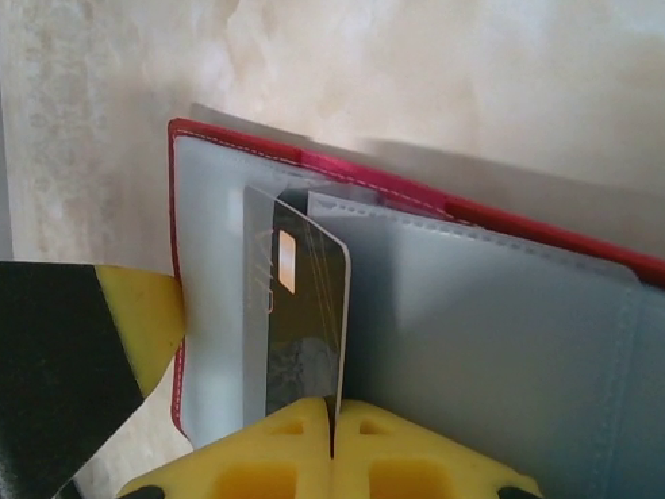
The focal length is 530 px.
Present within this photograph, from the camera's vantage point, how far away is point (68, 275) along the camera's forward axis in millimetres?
126

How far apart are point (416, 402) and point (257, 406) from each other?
0.174 feet

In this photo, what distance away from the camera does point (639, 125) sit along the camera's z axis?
6.5 cm

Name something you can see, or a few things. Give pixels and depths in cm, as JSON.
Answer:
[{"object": "dark credit card", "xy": [306, 304], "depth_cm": 10.5}, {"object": "card holder", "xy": [512, 357], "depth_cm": 7.6}]

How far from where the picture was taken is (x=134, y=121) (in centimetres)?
19.5

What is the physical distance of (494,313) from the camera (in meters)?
0.077

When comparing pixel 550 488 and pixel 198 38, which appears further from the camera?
pixel 198 38

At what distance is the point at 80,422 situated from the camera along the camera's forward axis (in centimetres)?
12.2

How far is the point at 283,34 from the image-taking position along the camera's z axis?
4.66 inches

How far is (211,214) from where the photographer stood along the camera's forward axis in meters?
0.144

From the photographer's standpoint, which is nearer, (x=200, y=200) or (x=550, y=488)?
(x=550, y=488)

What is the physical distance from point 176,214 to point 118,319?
0.141ft

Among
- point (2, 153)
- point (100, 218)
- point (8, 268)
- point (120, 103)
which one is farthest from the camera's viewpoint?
point (2, 153)

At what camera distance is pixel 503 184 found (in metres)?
0.081

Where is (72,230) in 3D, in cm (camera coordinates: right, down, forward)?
(-13.9, -1.0, 28.2)

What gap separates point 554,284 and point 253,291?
0.075 metres

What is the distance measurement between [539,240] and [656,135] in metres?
0.021

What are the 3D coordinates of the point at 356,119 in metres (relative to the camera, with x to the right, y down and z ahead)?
(0.005, -0.026, 0.104)
